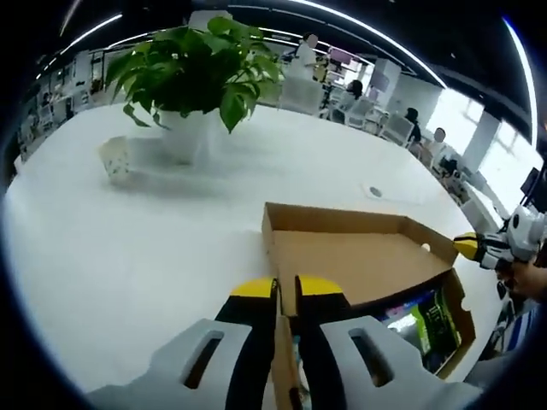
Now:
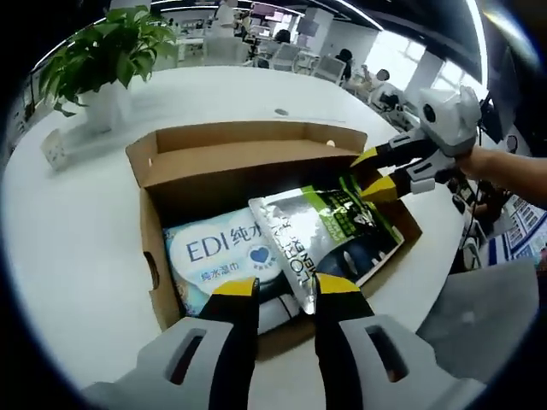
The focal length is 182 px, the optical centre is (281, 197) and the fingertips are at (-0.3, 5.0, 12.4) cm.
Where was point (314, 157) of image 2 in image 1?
[424, 280]
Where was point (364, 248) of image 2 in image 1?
[437, 354]
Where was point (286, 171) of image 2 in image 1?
[403, 292]
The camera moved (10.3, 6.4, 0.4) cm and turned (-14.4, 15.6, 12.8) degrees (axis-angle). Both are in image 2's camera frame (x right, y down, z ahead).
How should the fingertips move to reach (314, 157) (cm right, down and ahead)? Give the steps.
Match in image 1: (424, 280)
Lens distortion: too large to triangulate
Estimated depth ≈ 21.4 cm
Right of the camera ≈ 4.0 cm
Down from the camera ≈ -4.9 cm
Offset = (right, down, depth) - fingertips = (4.0, -4.9, 21.4) - (-0.3, 5.0, 12.4) = (4.3, -9.9, 9.0) cm
Would closing now pinch that exact spot? no
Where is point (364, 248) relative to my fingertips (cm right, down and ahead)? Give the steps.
Match in image 1: (437, 354)
Lens distortion: too large to triangulate
Estimated depth ≈ 17.4 cm
Right of the camera ≈ 8.8 cm
Down from the camera ≈ 5.5 cm
Offset = (right, down, depth) - fingertips = (8.8, 5.5, 17.4) - (-0.3, 5.0, 12.4) = (9.1, 0.5, 5.0) cm
Would closing now pinch that exact spot? no
